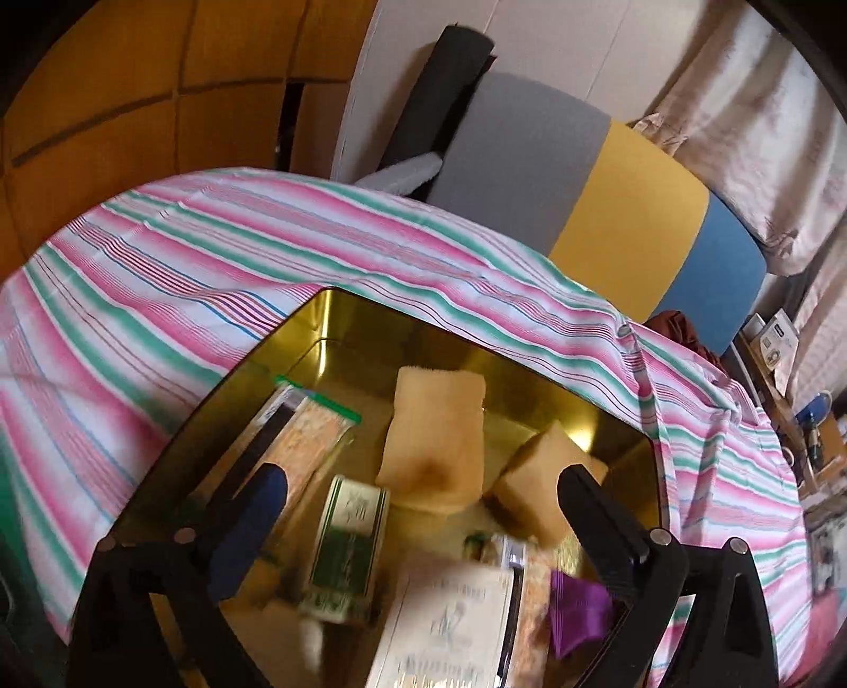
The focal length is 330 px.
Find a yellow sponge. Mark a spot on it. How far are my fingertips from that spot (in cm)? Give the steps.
Where the fingertips would meet: pixel (420, 454), depth ≈ 13.1 cm
Yellow sponge: pixel (433, 464), depth ≈ 16.4 cm
Forward = object depth − fingertip depth = 16.4 − 13.1 = 3.3 cm
Right of the fingertips ≈ 0.7 cm
Down from the fingertips ≈ 1.4 cm
Straight-line distance = √(forward² + right² + down²) = √(3.3² + 0.7² + 1.4²) = 3.7 cm
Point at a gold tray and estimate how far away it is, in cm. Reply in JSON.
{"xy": [345, 345], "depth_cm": 24.3}
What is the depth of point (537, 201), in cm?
75.0
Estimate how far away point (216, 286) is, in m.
0.249
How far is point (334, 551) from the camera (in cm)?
12.6
